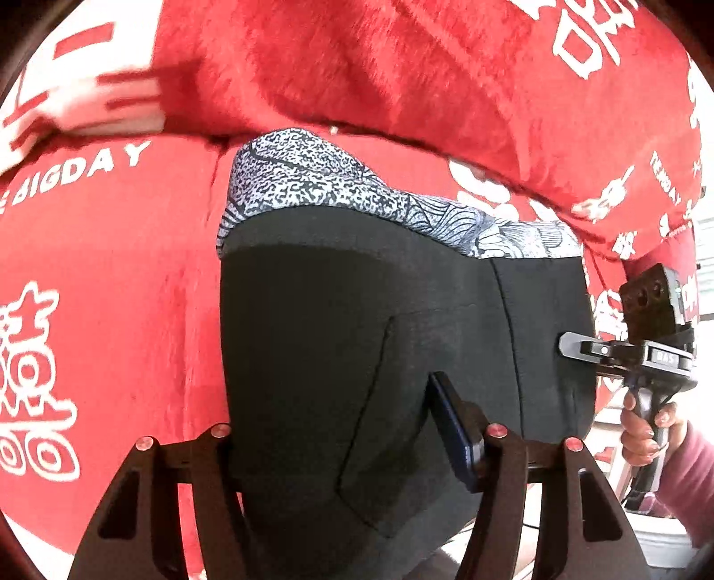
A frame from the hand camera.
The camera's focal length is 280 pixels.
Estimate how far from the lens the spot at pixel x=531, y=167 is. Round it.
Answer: Close to 0.28m.
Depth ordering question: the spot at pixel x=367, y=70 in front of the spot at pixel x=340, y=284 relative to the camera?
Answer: No
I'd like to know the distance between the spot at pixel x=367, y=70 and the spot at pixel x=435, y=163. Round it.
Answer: Best guess: 0.14m.
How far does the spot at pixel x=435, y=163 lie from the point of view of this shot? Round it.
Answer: That's 0.27m.
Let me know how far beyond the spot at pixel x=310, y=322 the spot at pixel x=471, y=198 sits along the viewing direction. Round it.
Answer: About 0.19m.
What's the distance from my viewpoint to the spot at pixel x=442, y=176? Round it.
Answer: The depth is 0.27m.
